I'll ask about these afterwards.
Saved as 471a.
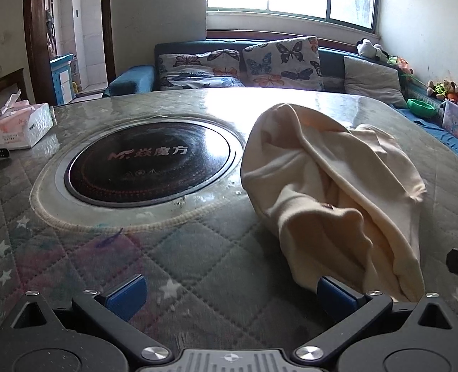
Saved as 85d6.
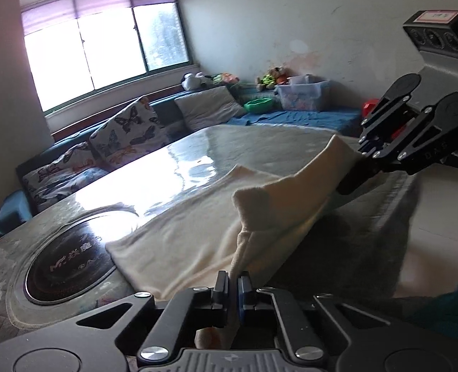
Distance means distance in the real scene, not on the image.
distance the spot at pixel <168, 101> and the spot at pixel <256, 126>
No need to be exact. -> around 1.81 m
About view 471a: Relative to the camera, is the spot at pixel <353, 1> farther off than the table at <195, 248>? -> yes
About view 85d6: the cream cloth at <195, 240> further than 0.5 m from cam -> no
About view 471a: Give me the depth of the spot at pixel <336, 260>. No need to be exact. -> around 0.18 m
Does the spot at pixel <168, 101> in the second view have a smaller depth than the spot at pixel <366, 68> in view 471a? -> no
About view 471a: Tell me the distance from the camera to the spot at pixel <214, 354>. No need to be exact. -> around 0.06 m
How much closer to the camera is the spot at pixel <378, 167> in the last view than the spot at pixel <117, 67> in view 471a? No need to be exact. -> 1.73 m
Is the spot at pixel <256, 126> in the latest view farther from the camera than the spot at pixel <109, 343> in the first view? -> yes
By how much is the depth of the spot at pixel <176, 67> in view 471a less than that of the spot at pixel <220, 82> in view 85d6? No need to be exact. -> 0.96 m
